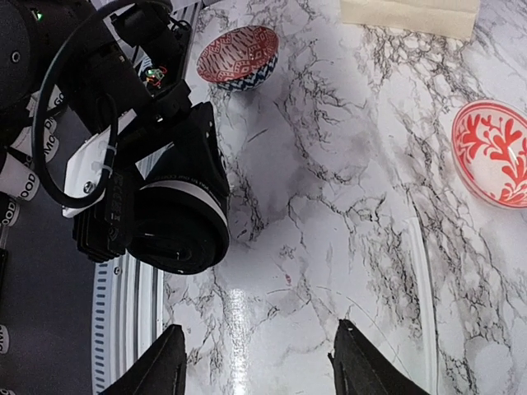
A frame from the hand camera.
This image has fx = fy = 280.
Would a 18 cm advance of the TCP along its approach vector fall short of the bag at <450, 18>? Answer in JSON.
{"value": true}
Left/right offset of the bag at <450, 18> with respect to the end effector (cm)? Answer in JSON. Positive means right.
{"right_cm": 27.5}
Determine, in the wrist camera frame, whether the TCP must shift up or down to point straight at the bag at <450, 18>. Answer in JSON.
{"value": "up"}
